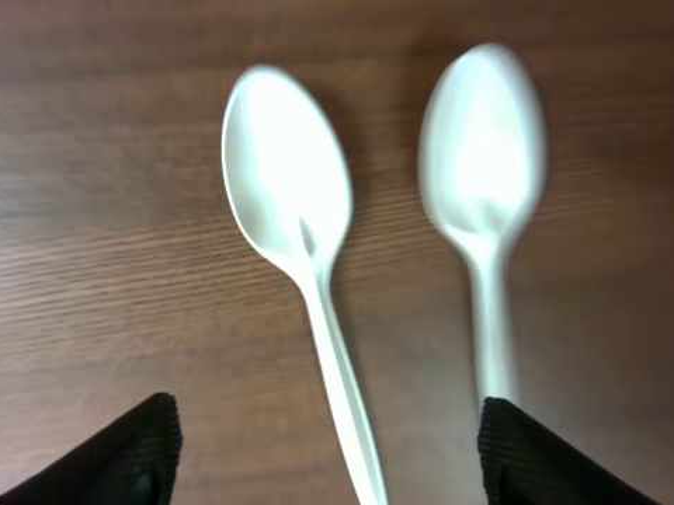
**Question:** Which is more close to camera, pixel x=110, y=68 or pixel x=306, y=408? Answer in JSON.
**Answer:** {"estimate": "pixel x=110, y=68"}

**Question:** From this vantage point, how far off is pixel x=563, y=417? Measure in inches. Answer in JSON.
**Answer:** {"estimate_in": 7.1}

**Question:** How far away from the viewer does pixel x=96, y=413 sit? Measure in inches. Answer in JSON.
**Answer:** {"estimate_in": 6.2}

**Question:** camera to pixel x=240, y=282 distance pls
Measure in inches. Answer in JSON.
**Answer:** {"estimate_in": 6.1}

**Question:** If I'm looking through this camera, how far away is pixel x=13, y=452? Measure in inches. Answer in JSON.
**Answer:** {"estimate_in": 6.1}

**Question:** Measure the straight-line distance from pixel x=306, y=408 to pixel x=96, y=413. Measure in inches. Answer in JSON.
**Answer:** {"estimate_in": 2.9}

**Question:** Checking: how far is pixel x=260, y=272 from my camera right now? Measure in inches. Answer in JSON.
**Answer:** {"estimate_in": 6.2}

